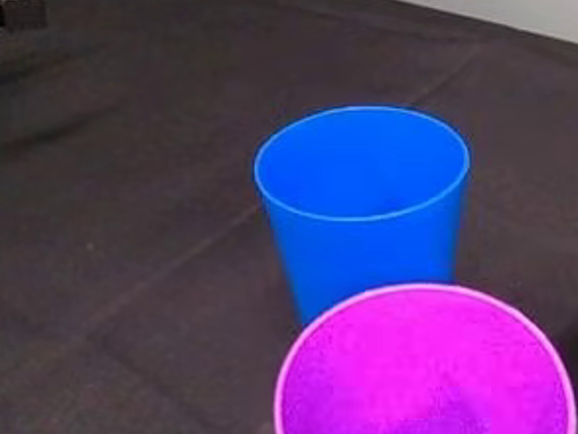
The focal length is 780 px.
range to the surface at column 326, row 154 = 25.9 cm
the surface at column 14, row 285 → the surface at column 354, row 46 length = 26.4 cm
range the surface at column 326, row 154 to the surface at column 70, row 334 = 12.4 cm
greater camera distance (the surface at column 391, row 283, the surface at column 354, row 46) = The surface at column 354, row 46
